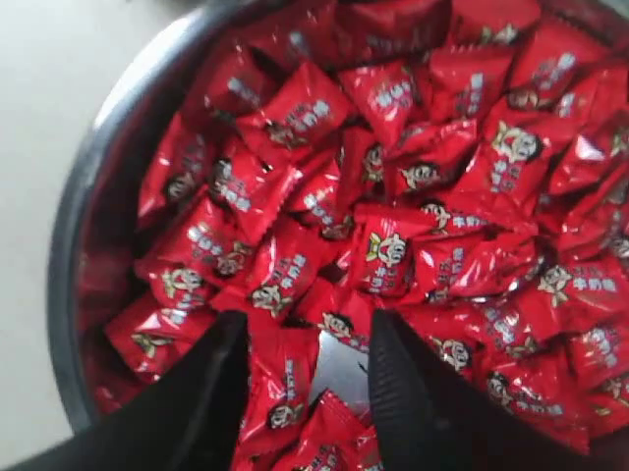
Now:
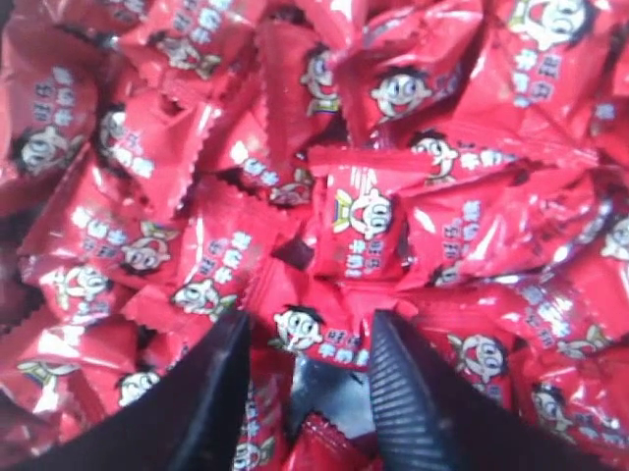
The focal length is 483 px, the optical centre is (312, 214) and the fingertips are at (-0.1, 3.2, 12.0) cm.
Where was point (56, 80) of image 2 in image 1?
[197, 143]
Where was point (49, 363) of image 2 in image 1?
[154, 336]
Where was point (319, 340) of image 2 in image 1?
[348, 336]
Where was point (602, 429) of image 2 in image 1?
[531, 402]
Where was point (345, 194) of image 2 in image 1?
[376, 236]
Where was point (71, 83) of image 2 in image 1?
[203, 145]
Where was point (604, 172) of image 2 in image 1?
[542, 238]
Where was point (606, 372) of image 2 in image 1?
[536, 367]
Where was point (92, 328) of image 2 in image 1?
[192, 312]
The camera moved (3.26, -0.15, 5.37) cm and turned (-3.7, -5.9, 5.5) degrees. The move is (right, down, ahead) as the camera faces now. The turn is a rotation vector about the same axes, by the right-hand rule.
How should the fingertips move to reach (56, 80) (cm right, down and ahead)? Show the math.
Same point in image 1: (197, 143)
Lens distortion: small
Without the rotation = (197, 143) rotated by (3.7, 5.9, -5.5) degrees = (240, 121)
Disparity in x = 240 − 56 = 184 px
Pixels from centre = 240 − 312 = -72 px
Depth = (focal length × move right − pixels from centre × move ahead) ÷ disparity = (483 × 3.26 − (-72) × 5.37) ÷ 184 = (1574.58 − (-386.64)) ÷ 184 = 1961.22 ÷ 184 = 10.7 cm
Right of the camera = (x − centre x) × depth ÷ focal length = (56 − 312) × 10.7 ÷ 483 = -5.7 cm
Down from the camera = (y − centre y) × depth ÷ focal length = (80 − 214) × 10.7 ÷ 483 = -3.0 cm
From the fingertips = (right, down, depth) − fingertips = (-5.7, -3.0, 10.7) − (-0.1, 3.2, 12.0) = (-5.6, -6.2, -1.3) cm
Between the fingers? no
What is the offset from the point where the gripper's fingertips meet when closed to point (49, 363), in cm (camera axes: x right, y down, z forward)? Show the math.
Same point in image 1: (154, 336)
Lens distortion: small
Without the rotation = (154, 336) rotated by (3.7, 5.9, -5.5) degrees = (220, 312)
Disparity in x = 220 − 49 = 171 px
Pixels from centre = 220 − 312 = -92 px
Depth = (focal length × move right − pixels from centre × move ahead) ÷ disparity = (483 × 3.26 − (-92) × 5.37) ÷ 171 = (1574.58 − (-494.04)) ÷ 171 = 2068.62 ÷ 171 = 12.1 cm
Right of the camera = (x − centre x) × depth ÷ focal length = (49 − 312) × 12.1 ÷ 483 = -6.6 cm
Down from the camera = (y − centre y) × depth ÷ focal length = (363 − 214) × 12.1 ÷ 483 = 3.7 cm
From the fingertips = (right, down, depth) − fingertips = (-6.6, 3.7, 12.1) − (-0.1, 3.2, 12.0) = (-6.5, 0.5, 0.1) cm
Between the fingers? no
